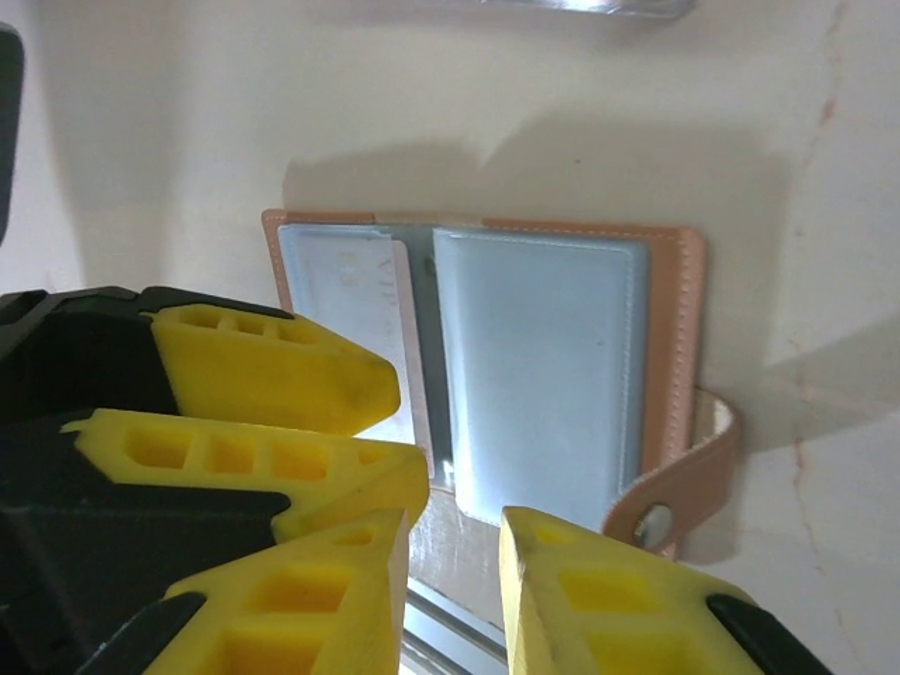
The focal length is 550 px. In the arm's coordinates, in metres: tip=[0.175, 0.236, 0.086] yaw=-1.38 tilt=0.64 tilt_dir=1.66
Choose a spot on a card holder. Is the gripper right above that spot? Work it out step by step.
Card holder: at (685, 464)
Spot straight below the gripper: (601, 392)
Offset right in the picture: about 0.027 m
Offset up in the picture: about 0.001 m
Picture right, in the arm's axes = (cos(yaw), sin(yaw)) = (cos(-1.38), sin(-1.38)) = (0.190, -0.982)
Picture up, in the arm's axes = (-sin(yaw), cos(yaw)) = (0.982, 0.190)
Move = offset right * picture right + offset up * picture up = 0.027 * (0.190, -0.982) + 0.001 * (0.982, 0.190) = (0.006, -0.026) m
New position = tip + move = (0.175, 0.236) + (0.006, -0.026) = (0.181, 0.210) m
Length of the move = sqrt(0.006^2 + (-0.026)^2) = 0.027 m
Lined up (within 0.02 m)? 0.027 >= 0.02, so no
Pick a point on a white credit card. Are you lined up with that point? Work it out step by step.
White credit card: at (345, 270)
Spot straight below the gripper: (601, 392)
Offset right in the picture: about -0.091 m
Offset up in the picture: about 0.015 m
Picture right, in the arm's axes = (cos(yaw), sin(yaw)) = (cos(-1.38), sin(-1.38)) = (0.190, -0.982)
Picture up, in the arm's axes = (-sin(yaw), cos(yaw)) = (0.982, 0.190)
Move = offset right * picture right + offset up * picture up = -0.091 * (0.190, -0.982) + 0.015 * (0.982, 0.190) = (-0.003, 0.092) m
New position = tip + move = (0.175, 0.236) + (-0.003, 0.092) = (0.172, 0.328) m
Length of the move = sqrt((-0.003)^2 + 0.092^2) = 0.092 m
Lined up (within 0.02 m)? 0.092 >= 0.02, so no
